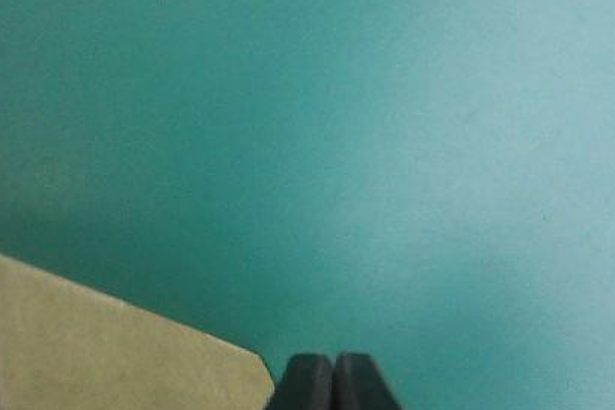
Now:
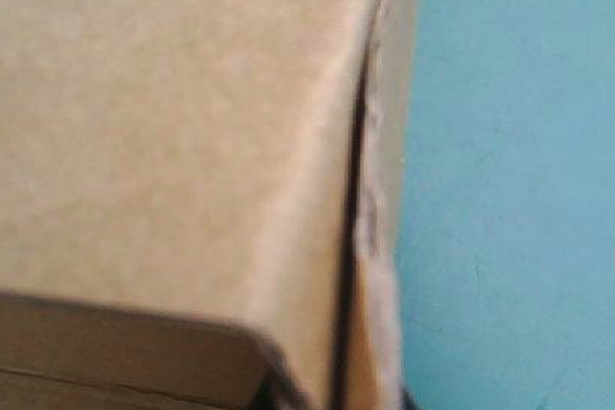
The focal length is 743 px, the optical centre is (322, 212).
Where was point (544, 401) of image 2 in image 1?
out of view
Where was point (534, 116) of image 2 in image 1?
[559, 302]
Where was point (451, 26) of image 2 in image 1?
[465, 198]
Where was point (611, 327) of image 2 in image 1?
out of view
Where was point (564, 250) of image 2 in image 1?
out of view
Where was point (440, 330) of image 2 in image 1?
out of view
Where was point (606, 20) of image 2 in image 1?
out of view
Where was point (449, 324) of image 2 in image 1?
out of view
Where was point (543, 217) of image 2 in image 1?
out of view
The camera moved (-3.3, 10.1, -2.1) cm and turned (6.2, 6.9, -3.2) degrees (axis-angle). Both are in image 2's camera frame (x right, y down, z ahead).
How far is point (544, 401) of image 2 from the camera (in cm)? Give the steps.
In image 1: out of view, so can't triangulate
Depth ≈ 26.7 cm
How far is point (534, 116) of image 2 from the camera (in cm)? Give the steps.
In image 1: (559, 302)
Lens distortion: small
With the camera's turn undone = (559, 302) rotated by (-6.2, -6.9, 3.2) degrees = (460, 392)
Parallax in y = 392 − 116 = 276 px
Pixels from centre = 392 − 212 = 180 px
Depth = (focal length × move down − pixels from centre × move ahead) / parallax = (743 × 10.1 − 180 × (-2.1)) / 276 = (7504.3 − (-378)) / 276 = 7882.3 / 276 = 28.6 cm
